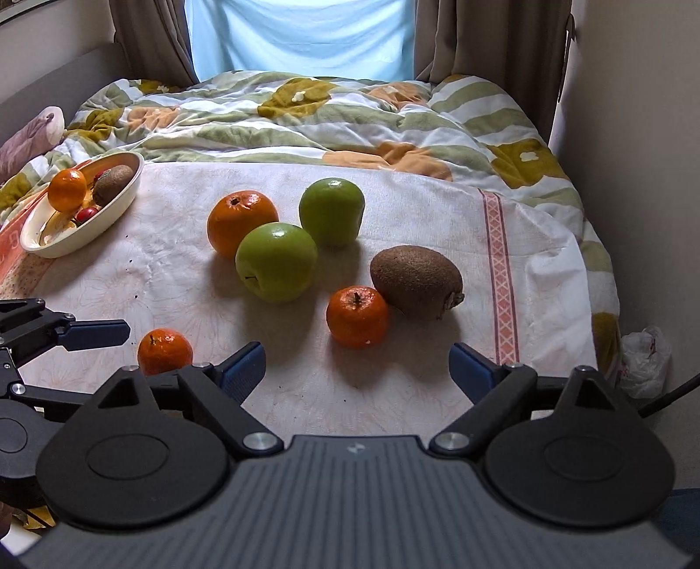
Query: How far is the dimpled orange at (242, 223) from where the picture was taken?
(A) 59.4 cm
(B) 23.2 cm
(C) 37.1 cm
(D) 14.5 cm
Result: B
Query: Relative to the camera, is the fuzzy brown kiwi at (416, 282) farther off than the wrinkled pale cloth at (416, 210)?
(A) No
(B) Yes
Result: A
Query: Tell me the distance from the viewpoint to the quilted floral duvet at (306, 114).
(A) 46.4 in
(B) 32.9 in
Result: B
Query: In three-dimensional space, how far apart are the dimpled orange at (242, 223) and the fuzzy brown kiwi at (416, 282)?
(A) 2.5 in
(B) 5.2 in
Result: B
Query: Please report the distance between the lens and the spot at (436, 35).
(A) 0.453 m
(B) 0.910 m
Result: B
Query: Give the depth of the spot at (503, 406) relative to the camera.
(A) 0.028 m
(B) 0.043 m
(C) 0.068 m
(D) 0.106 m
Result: C
